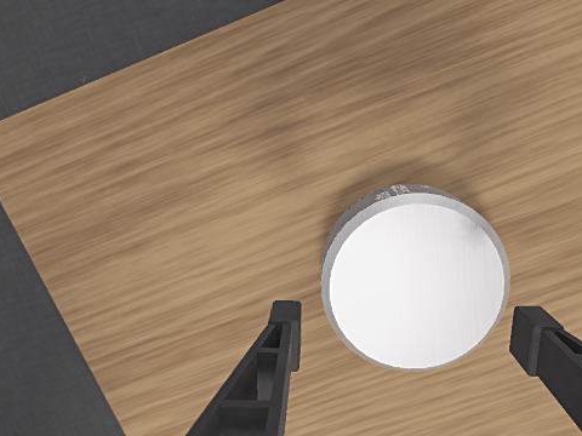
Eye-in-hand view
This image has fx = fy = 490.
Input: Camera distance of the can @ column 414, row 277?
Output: 0.212 metres
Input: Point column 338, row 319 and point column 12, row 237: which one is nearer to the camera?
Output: Point column 338, row 319
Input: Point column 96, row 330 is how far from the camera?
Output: 0.269 metres
